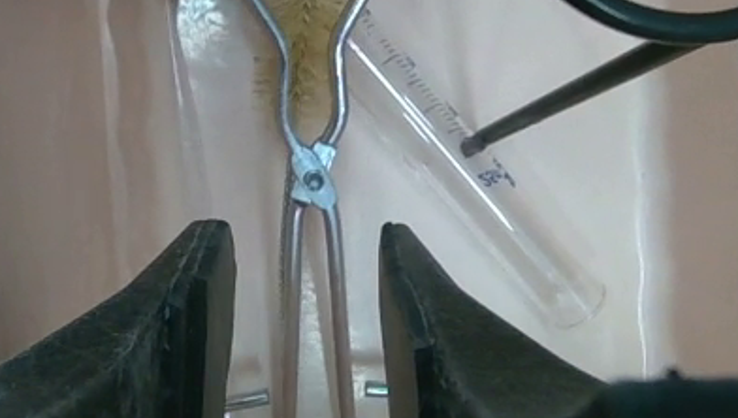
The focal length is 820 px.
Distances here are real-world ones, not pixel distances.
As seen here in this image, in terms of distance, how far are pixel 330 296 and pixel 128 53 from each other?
0.321 feet

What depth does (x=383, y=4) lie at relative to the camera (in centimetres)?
25.6

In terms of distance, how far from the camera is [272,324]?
262 mm

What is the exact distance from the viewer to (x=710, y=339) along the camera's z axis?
0.868 feet

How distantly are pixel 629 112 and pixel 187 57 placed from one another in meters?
0.146

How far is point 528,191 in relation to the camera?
27.0 centimetres

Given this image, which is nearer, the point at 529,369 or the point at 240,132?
the point at 529,369

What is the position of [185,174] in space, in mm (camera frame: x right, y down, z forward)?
(-57, -11, 253)

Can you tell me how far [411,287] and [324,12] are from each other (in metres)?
0.115

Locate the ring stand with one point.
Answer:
[682,25]

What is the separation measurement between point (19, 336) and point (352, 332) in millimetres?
146

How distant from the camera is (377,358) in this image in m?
0.269

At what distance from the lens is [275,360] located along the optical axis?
0.865 feet

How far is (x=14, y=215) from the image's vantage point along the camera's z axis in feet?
0.425

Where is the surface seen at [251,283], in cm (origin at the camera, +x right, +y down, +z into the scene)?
(-3.7, 2.3, 25.9)

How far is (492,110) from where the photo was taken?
26.6 centimetres

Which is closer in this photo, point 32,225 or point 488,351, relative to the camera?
point 488,351

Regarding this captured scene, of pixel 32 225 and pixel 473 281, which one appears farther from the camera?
pixel 473 281
